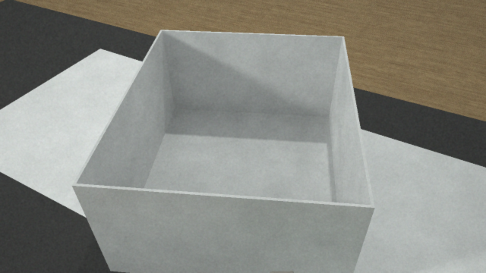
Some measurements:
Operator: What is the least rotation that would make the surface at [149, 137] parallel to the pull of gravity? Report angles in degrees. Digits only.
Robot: 0
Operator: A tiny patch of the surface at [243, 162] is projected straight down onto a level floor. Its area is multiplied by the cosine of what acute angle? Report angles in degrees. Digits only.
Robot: 0
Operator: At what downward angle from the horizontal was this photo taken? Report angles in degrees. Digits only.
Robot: 41
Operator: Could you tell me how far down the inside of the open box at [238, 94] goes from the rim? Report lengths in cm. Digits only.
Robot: 11.4
